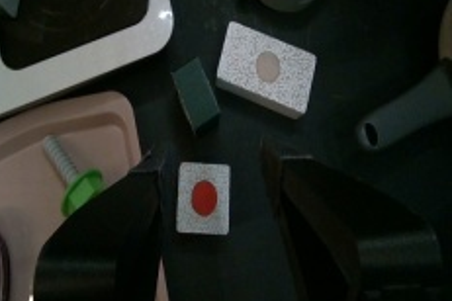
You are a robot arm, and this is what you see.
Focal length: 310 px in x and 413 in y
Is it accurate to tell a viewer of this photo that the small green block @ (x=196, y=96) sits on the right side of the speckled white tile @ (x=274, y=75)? no
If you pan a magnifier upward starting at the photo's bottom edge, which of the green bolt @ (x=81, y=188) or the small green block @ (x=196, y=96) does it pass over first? the green bolt
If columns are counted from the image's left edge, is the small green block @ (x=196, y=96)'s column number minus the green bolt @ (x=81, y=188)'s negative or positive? positive
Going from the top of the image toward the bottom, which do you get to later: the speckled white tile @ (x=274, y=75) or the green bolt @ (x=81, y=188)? the green bolt
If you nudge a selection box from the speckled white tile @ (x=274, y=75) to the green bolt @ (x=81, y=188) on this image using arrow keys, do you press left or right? left
